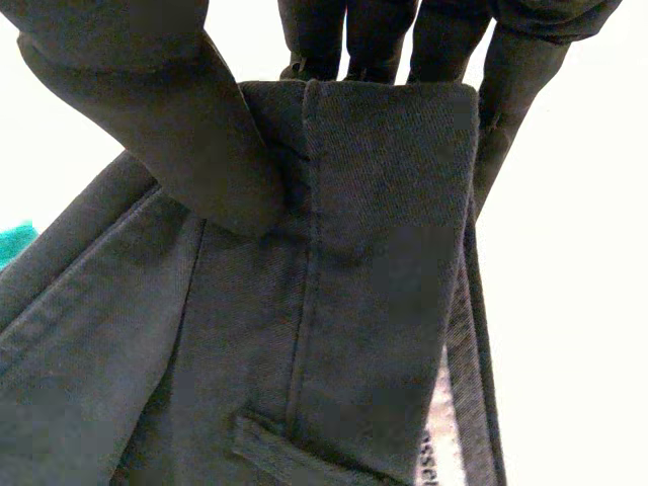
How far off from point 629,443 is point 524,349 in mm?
167

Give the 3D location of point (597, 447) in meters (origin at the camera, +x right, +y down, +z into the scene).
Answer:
(0.383, 0.287, 0.546)

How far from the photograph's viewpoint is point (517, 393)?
23.19 inches

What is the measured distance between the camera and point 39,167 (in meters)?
0.608

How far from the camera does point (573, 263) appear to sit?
1.877 ft

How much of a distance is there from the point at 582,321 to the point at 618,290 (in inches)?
2.48

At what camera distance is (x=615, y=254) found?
1.814ft

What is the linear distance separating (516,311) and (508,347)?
56 mm

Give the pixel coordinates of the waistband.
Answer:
(385, 203)

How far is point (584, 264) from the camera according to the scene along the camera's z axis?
1.860 ft

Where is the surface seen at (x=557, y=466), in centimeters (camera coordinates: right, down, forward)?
(33.8, 32.3, 56.3)

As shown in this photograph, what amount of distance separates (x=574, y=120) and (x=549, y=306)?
271 millimetres

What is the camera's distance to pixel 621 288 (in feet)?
1.797

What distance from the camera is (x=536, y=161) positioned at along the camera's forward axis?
59.3cm

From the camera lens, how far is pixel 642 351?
1.750ft
